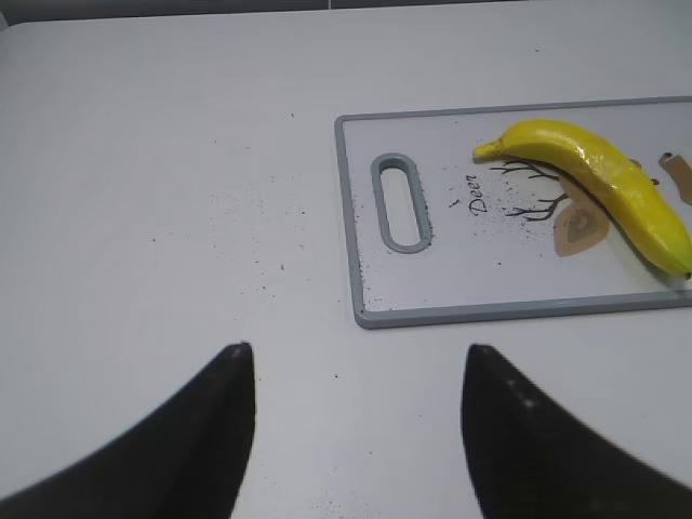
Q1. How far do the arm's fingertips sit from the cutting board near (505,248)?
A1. Roughly 319 millimetres.

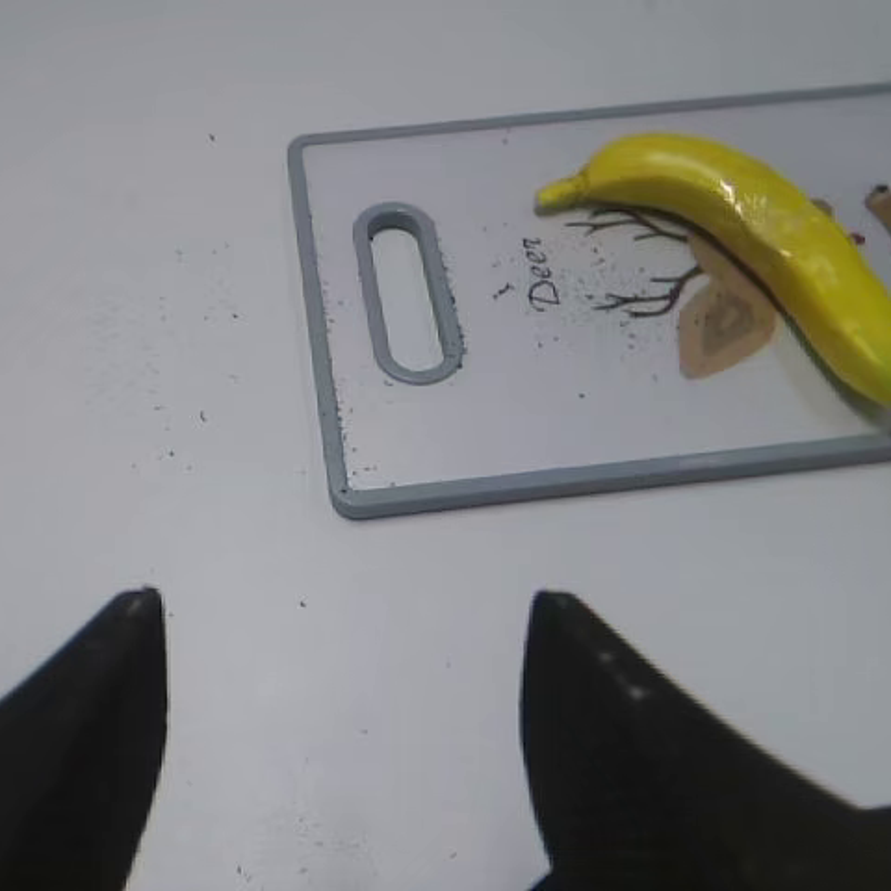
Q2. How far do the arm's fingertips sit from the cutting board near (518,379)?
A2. Roughly 296 millimetres.

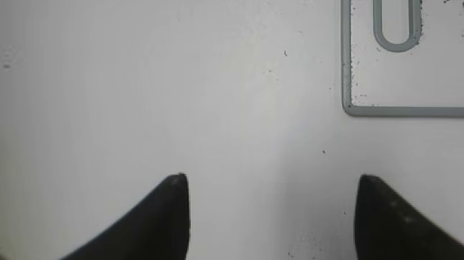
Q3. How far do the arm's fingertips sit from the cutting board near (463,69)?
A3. Roughly 290 millimetres.

